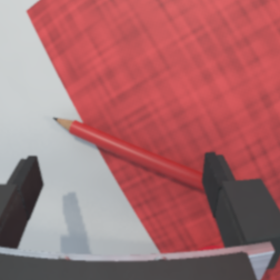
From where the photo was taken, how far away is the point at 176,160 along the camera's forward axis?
189mm

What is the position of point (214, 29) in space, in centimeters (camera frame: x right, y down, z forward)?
(4.8, -7.0, 16.6)

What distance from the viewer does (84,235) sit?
0.219m

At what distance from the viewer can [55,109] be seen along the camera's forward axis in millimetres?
203

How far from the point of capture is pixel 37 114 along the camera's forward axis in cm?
20.7

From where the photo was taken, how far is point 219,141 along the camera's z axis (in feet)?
0.591

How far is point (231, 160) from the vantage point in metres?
0.181

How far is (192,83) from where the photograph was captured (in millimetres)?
177

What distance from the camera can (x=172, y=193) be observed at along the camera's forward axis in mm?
194

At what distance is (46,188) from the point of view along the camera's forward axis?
8.59 inches
